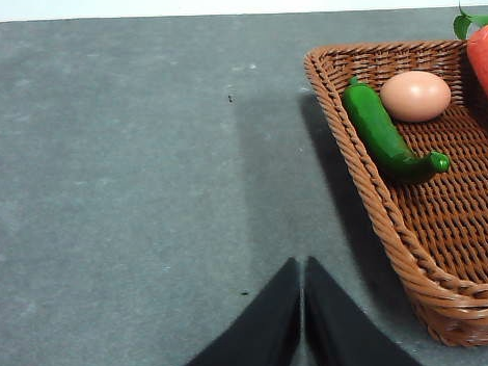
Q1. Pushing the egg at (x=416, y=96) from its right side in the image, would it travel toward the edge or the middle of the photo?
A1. The middle.

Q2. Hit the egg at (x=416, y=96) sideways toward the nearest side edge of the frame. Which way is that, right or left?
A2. Right.

